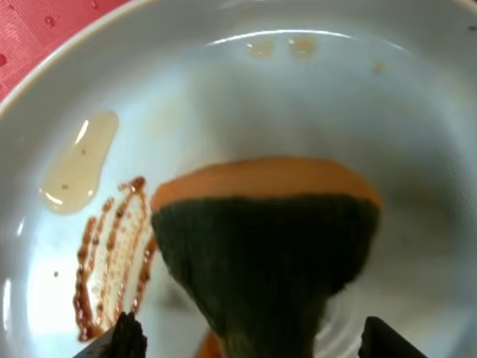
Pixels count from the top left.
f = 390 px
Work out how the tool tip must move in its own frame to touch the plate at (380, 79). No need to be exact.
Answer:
It's 4cm to the right, 6cm up and 4cm forward in the gripper's frame.
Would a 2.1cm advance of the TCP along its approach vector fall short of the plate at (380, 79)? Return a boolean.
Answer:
true
